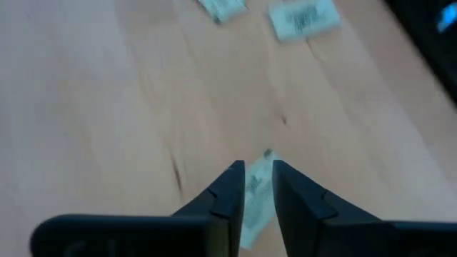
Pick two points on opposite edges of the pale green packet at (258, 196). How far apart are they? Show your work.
Real span ≈ 5.8 cm
Edges: (255, 238), (263, 153)
Span in pixels = √((263 - 255)² + (238 - 153)²) = 85 px
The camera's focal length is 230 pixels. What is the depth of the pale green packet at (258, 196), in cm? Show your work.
Distance = focal length · real span / span in pixels = 230 · 5.8 / 85 = 15.7 cm
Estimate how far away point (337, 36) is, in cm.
20.1
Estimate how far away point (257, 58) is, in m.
0.189
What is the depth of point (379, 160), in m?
0.174
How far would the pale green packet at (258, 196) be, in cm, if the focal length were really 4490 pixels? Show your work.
Distance = focal length · real span / span in pixels = 4490 · 5.8 / 85 = 306.4 cm
